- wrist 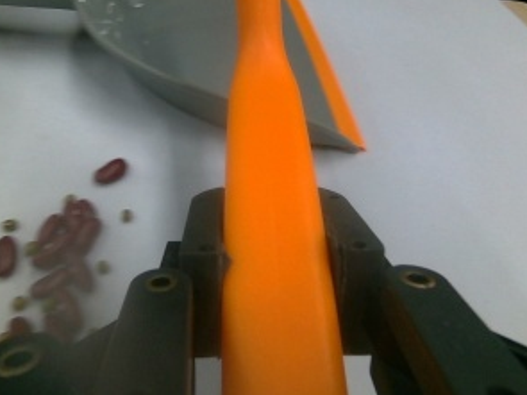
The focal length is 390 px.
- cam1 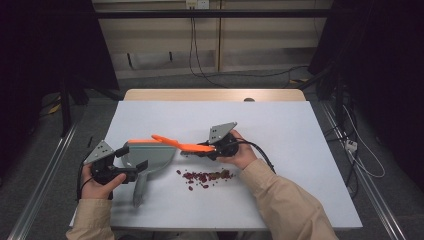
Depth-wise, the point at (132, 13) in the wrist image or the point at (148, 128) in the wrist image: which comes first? point at (148, 128) in the wrist image
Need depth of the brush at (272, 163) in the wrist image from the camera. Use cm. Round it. 9
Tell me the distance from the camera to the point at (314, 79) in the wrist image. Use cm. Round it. 23
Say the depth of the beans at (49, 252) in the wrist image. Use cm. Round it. 14
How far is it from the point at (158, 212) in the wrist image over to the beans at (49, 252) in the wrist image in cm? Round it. 4
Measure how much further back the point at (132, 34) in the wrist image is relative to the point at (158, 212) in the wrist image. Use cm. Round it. 7
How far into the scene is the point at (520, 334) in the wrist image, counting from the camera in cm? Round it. 16
